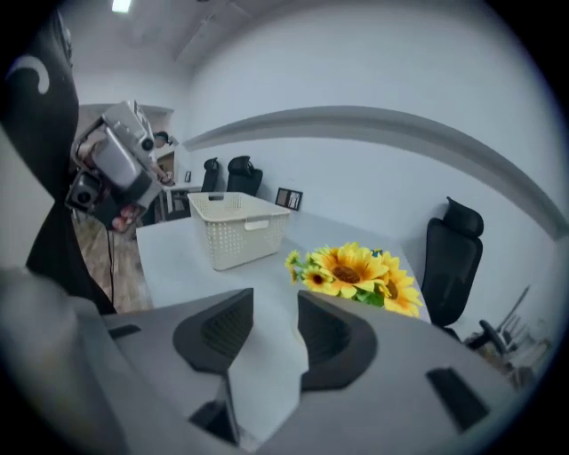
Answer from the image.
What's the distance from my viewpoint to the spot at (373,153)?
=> Around 0.643 meters.
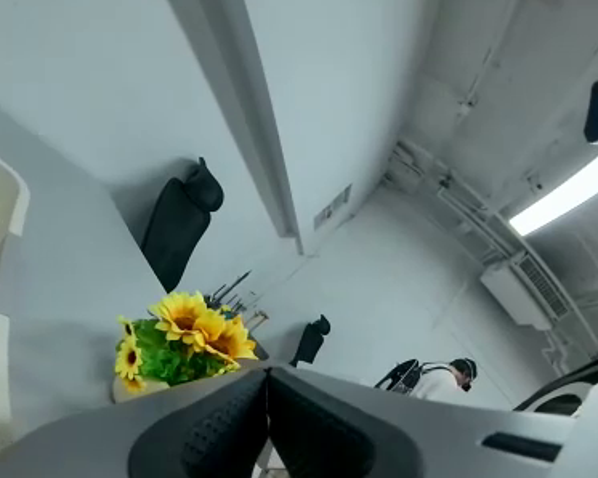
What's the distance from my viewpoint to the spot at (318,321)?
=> Around 2.473 meters.
